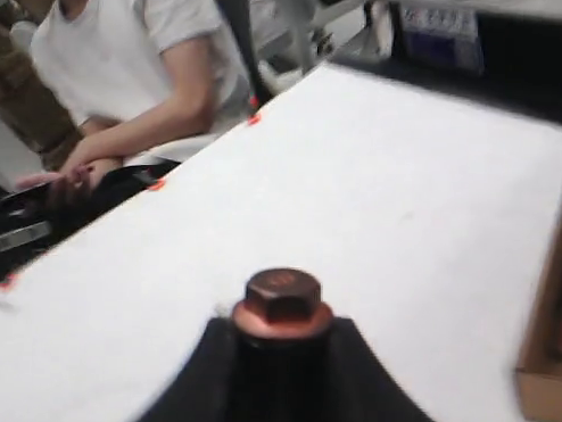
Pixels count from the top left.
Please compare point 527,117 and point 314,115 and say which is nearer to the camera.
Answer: point 527,117
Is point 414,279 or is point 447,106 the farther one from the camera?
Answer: point 447,106
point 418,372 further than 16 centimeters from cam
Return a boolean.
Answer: True
